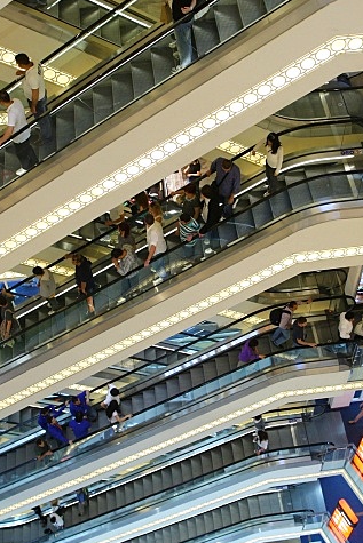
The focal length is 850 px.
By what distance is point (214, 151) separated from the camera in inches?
511

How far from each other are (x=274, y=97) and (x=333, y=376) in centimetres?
642

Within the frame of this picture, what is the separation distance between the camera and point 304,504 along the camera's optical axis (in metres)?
18.4

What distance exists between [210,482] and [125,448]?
7.95 feet

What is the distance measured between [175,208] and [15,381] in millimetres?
3752

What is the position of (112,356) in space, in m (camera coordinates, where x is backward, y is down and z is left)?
(-13.29, 1.30, 1.06)

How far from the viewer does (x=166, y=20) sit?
915cm

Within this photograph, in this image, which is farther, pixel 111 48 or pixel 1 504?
pixel 1 504

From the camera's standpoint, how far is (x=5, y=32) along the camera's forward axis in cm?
1164

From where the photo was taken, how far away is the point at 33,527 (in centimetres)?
1918

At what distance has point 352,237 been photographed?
1114 centimetres

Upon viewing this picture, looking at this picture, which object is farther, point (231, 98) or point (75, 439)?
point (75, 439)

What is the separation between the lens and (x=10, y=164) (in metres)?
10.3

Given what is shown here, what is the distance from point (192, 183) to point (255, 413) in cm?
553

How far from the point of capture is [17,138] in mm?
10111

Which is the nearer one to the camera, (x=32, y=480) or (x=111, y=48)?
(x=111, y=48)

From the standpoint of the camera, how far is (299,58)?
28.9 ft

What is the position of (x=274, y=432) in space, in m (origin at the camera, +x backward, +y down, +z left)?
(-17.14, 3.20, -1.85)

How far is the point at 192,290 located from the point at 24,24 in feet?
14.2

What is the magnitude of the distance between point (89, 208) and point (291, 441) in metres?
8.32

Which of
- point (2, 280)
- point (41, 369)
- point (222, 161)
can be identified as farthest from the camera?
point (2, 280)

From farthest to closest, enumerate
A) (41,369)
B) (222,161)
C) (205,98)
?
(41,369) > (222,161) > (205,98)

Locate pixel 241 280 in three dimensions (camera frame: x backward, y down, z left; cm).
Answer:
(-1187, 12, -83)
